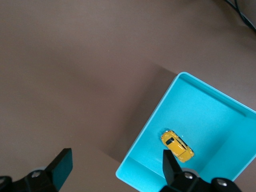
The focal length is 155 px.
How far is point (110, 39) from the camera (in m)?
0.448
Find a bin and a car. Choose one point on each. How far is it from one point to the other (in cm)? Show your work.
Bin: pixel (207, 104), depth ~ 43.1 cm
Car: pixel (177, 145), depth ~ 43.1 cm
Difference across the image ~ 14.4 cm
Depth difference = 43.1 - 43.1 = 0.0 cm
Distance = sqrt(difference across the image**2 + depth difference**2) = sqrt(14.4**2 + 0.0**2) = 14.4 cm
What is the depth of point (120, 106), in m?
0.479
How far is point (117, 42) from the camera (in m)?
0.446
